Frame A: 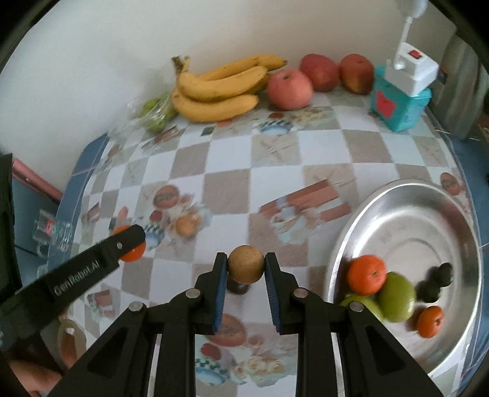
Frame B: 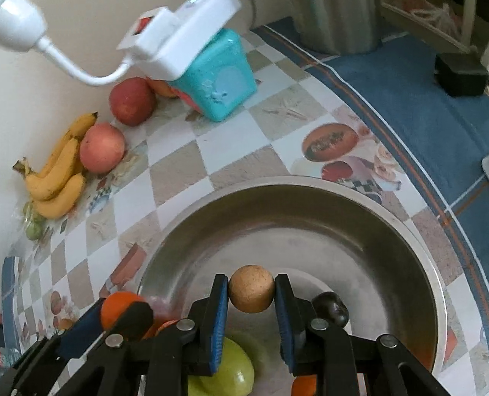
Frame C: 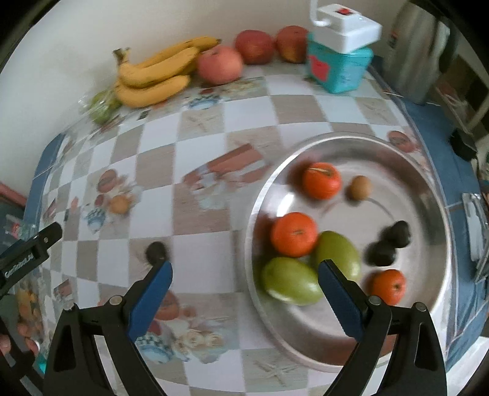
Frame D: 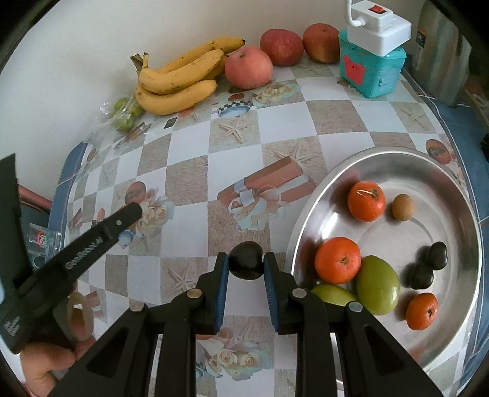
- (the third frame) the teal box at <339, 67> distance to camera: 0.167 meters
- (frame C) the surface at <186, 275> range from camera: 0.175 meters
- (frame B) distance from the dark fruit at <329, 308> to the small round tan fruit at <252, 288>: 0.055 meters
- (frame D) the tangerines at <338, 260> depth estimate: 0.122 meters
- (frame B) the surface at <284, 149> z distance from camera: 0.203 meters
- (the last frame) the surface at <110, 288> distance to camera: 0.217 meters
